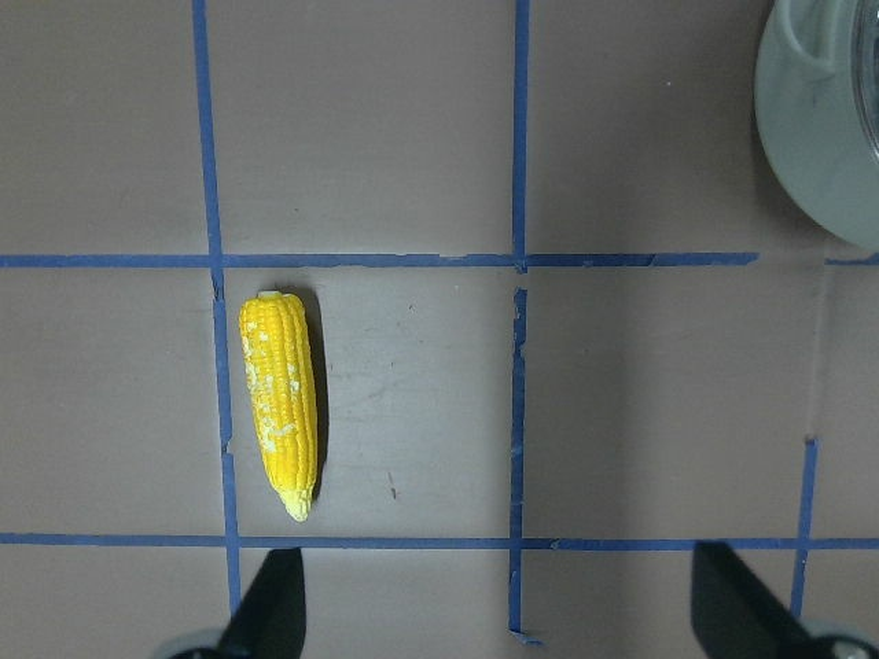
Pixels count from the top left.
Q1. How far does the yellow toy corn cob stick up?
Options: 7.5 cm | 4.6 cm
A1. 4.6 cm

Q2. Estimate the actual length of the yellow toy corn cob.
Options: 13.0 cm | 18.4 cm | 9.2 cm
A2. 18.4 cm

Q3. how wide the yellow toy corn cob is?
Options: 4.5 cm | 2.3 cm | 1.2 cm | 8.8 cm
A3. 4.5 cm

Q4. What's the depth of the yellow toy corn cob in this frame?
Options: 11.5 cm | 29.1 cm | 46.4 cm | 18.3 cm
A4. 46.4 cm

